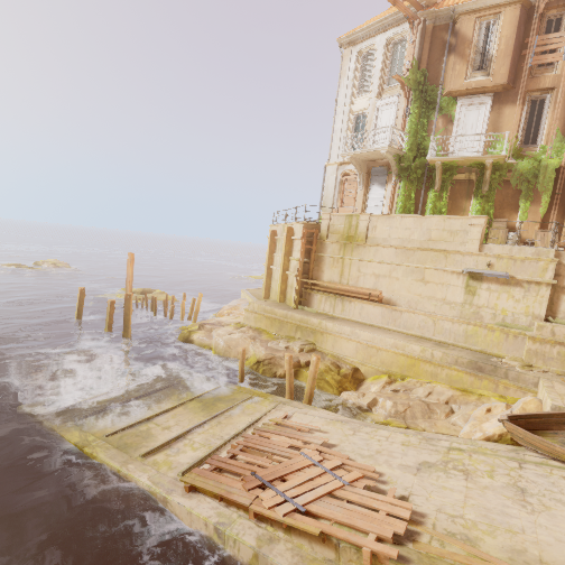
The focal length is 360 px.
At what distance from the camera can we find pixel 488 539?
23.6 ft

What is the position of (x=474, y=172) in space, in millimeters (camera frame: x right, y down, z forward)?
(10443, -6005, 20893)

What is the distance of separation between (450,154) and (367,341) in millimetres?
12290

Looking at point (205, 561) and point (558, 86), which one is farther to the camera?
point (558, 86)

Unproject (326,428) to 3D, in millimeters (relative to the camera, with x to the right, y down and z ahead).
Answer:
(1462, 5014, 12234)

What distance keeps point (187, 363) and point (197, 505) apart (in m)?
12.7

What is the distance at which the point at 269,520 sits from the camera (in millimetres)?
7786

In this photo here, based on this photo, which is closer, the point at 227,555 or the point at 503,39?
the point at 227,555

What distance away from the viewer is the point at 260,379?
1784 cm

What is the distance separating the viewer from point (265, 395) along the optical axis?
15038 millimetres

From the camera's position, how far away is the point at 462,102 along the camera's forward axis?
21.2 metres

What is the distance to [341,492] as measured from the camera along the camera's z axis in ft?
27.3

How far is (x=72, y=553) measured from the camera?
7.51 metres

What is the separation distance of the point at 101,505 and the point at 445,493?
852 centimetres

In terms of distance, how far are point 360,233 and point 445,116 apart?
9002 millimetres

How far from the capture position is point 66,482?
9.45 m

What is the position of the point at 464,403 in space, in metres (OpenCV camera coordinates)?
(6.65, 4.48, 13.71)

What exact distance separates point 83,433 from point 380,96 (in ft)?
81.3

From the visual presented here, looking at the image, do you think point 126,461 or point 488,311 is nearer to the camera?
point 126,461

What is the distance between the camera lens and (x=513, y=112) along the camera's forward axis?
20.3 m

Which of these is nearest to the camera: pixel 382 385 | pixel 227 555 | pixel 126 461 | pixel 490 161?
pixel 227 555

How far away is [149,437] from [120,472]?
5.85 feet

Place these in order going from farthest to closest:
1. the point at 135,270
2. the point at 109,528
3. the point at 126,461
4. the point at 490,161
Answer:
1. the point at 135,270
2. the point at 490,161
3. the point at 126,461
4. the point at 109,528
